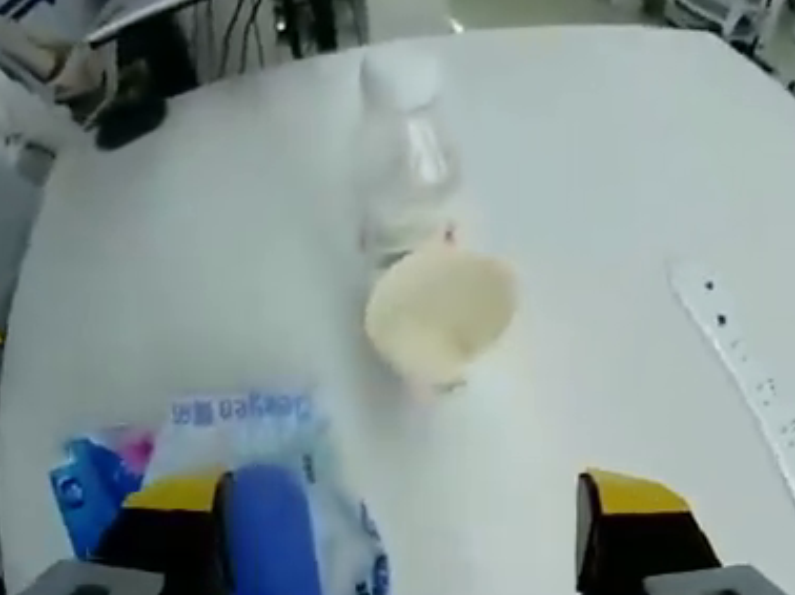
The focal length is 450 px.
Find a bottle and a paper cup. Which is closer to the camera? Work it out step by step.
Bottle: at (406, 169), depth ≈ 19.4 cm
Paper cup: at (444, 301), depth ≈ 21.5 cm
Comparison: 19.4 < 21.5
Closer to the camera: bottle
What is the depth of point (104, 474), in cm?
20.1
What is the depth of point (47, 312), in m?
0.312
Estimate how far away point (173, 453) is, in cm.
21.9
